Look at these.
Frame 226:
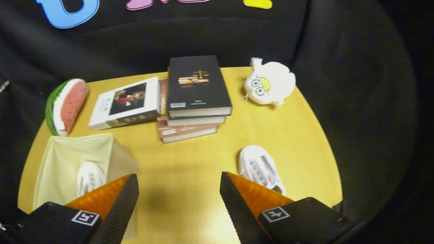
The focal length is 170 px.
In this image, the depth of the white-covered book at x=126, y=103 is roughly 18.8 inches.
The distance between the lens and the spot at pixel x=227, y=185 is 5.2 inches.
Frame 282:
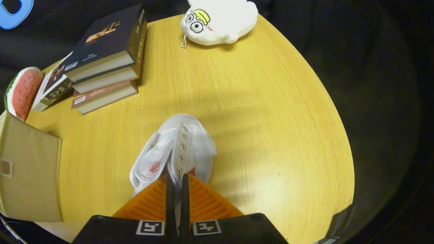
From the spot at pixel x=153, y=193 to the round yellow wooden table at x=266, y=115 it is 8.8 inches.
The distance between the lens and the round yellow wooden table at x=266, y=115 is 10.8 inches.
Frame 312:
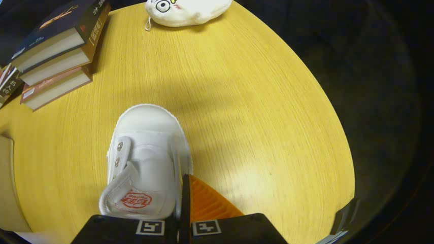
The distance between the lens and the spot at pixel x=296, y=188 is 7.0 inches.
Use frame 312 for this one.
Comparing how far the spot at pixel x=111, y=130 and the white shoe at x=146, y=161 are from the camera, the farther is the spot at pixel x=111, y=130.
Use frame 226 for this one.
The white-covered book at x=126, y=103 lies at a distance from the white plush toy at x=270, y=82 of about 18.9 inches.
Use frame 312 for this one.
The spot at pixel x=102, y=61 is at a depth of 9.6 inches.
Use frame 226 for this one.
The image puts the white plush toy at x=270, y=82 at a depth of 20.6 inches.
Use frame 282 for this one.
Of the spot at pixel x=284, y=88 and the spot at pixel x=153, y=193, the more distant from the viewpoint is the spot at pixel x=284, y=88.
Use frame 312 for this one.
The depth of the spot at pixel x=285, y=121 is 8.5 inches.
